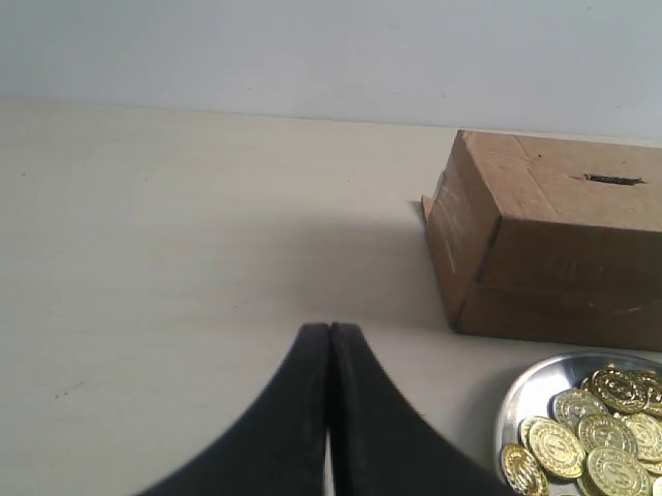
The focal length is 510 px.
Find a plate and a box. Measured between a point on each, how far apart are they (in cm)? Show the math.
Plate: at (517, 397), depth ≈ 31.9 cm
Box: at (559, 249), depth ≈ 32.6 cm
Difference in the image plane ≈ 9.6 cm
Depth difference = 32.6 − 31.9 = 0.7 cm
Total distance = √(difference in the image plane² + depth difference²) = √(9.6² + 0.7²) = 9.6 cm
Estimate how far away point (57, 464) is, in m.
0.27
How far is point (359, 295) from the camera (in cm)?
39.8
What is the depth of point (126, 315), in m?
0.36
